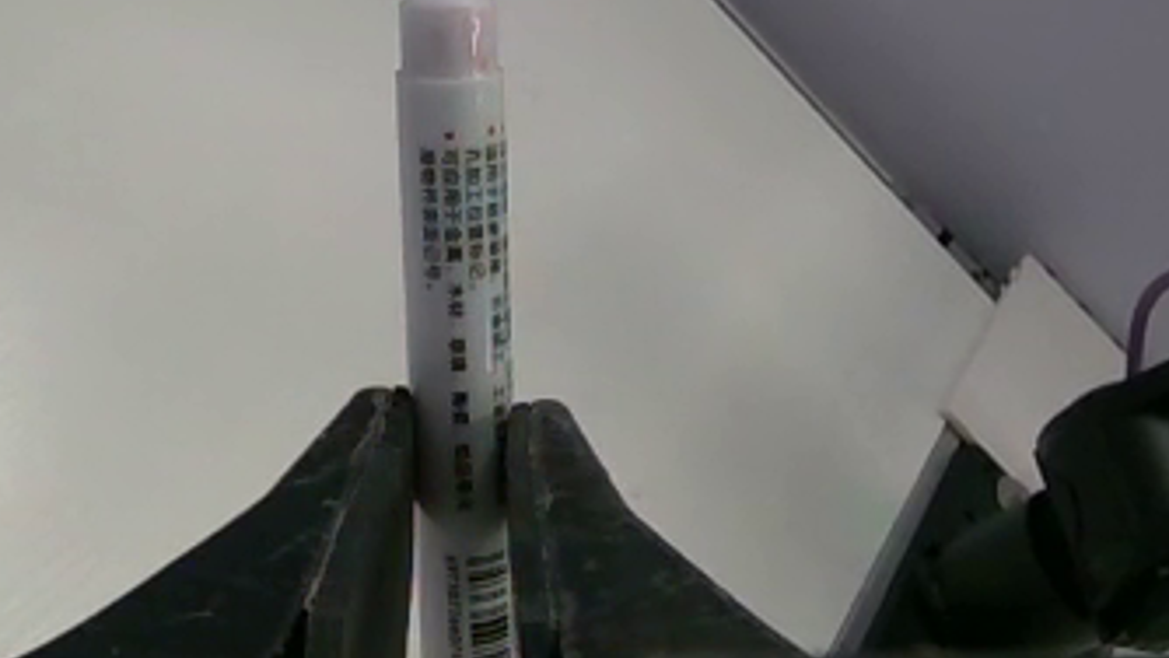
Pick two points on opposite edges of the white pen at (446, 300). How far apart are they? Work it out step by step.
Real span ≈ 1.1 cm
Endpoints: (408, 302), (510, 299)
Span in pixels = √((510 - 408)² + (302 - 299)²) = 102 px
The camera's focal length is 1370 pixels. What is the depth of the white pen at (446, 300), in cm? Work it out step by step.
Distance = focal length × real span / span in pixels = 1370 × 1.1 / 102 = 14.8 cm
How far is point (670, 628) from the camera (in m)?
0.083
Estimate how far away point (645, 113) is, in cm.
66.3
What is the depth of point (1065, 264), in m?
0.799
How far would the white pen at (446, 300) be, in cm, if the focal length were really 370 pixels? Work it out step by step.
Distance = focal length × real span / span in pixels = 370 × 1.1 / 102 = 4.0 cm
